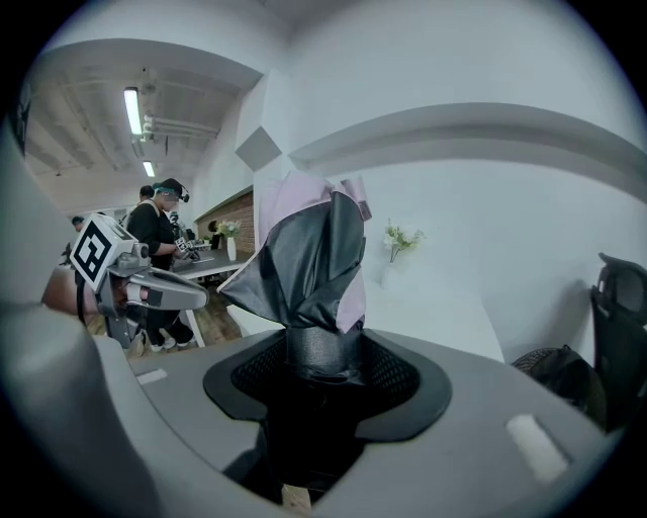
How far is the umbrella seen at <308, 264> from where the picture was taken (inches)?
I'd say 3.4 in.
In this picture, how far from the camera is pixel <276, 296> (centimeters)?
It's about 8.5 cm away.
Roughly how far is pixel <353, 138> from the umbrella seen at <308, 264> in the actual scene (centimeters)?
I'd say 81.6 cm.
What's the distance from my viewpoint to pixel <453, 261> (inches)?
It's roughly 20.2 in from the lens.
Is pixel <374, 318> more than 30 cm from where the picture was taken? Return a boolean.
True
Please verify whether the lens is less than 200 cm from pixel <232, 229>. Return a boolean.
True
